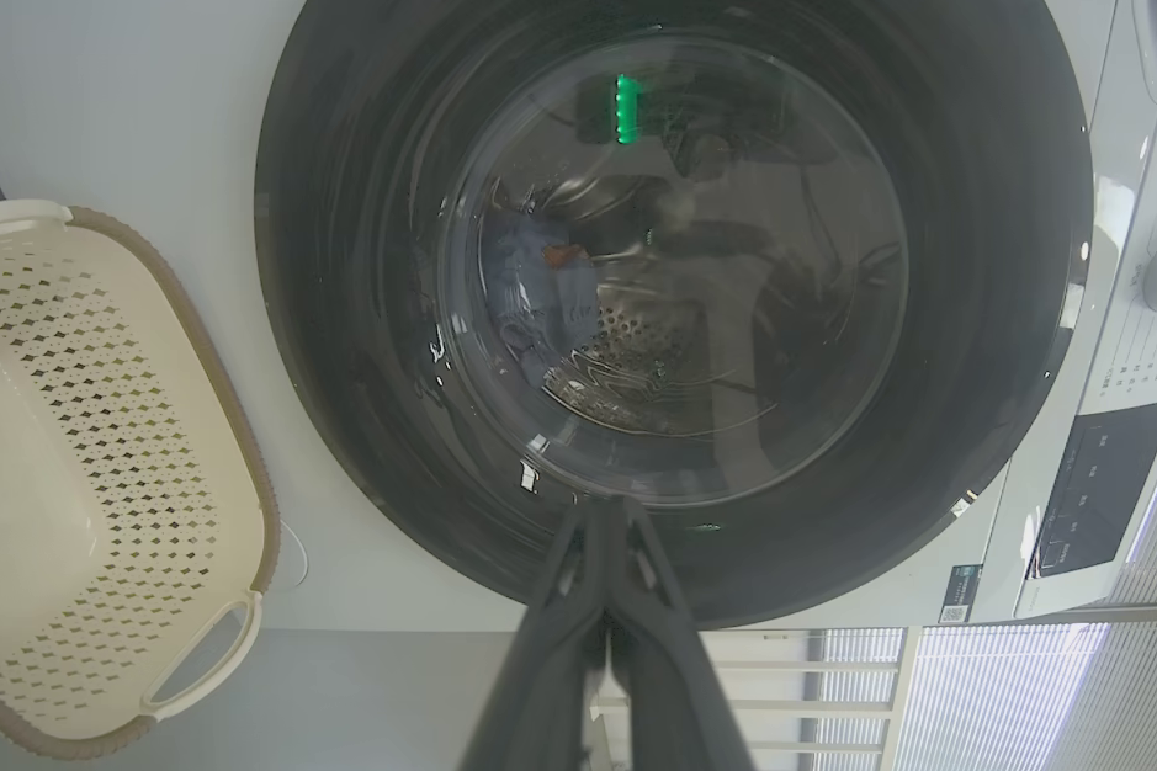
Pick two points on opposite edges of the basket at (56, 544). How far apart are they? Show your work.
Real size: about 29.3 cm
Endpoints: (56, 205), (56, 756)
Apparent size = 756 - 205 = 551 px
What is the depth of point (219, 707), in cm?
55.1
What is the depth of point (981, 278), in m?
0.319
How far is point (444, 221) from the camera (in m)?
0.359
